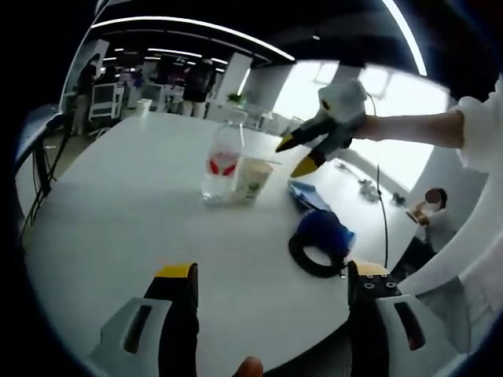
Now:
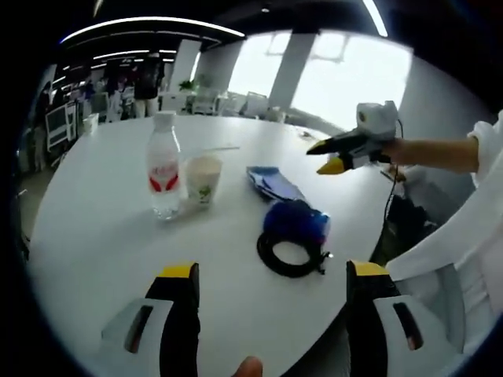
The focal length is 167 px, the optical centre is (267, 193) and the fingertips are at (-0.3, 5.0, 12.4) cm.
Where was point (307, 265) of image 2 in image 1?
[331, 268]
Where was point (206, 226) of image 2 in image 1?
[247, 217]
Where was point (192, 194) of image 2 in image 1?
[240, 187]
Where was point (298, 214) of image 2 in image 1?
[328, 225]
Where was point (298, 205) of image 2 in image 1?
[330, 217]
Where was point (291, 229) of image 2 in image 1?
[320, 236]
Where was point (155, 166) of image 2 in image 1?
[220, 151]
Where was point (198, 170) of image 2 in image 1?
[252, 167]
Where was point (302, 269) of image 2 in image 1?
[327, 272]
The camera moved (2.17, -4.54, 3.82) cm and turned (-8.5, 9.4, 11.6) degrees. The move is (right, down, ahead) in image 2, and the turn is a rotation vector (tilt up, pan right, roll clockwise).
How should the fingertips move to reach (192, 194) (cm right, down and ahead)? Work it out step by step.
In image 1: (240, 187)
Lens distortion: small
With the camera's turn undone = (240, 187) rotated by (8.5, -9.4, -11.6) degrees = (207, 170)
Disparity in y = 170 - 194 = -24 px
Pixels from centre = 170 - 193 = -23 px
Depth = (focal length * move down - pixels from centre * move ahead) / disparity = (167 * (-4.54) - (-23) * 3.82) / (-24) = (-758.18 - (-87.86)) / (-24) = -670.32 / (-24) = 27.9 cm
Right of the camera ≈ -13.6 cm
Down from the camera ≈ 0.1 cm
From the fingertips = (right, down, depth) - fingertips = (-13.6, 0.1, 27.9) - (-0.3, 5.0, 12.4) = (-13.3, -4.9, 15.5) cm
Would the fingertips close on that exact spot? no
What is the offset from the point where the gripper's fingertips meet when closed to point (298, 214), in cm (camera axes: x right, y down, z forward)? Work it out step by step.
In image 1: (328, 225)
Lens distortion: small
With the camera's turn undone = (328, 225) rotated by (8.5, -9.4, -11.6) degrees = (300, 190)
Disparity in y = 190 - 214 = -24 px
Pixels from centre = 190 - 193 = -3 px
Depth = (focal length * move down - pixels from centre * move ahead) / disparity = (167 * (-4.54) - (-3) * 3.82) / (-24) = (-758.18 - (-11.46)) / (-24) = -746.72 / (-24) = 31.1 cm
Right of the camera = (x - centre x) * depth / focal length = (298 - 267) * 31.1 / 167 = 5.8 cm
Down from the camera = (y - centre y) * depth / focal length = (214 - 193) * 31.1 / 167 = 3.9 cm
From the fingertips = (right, down, depth) - fingertips = (5.8, 3.9, 31.1) - (-0.3, 5.0, 12.4) = (6.1, -1.1, 18.7) cm
Would the fingertips close on that exact spot? no
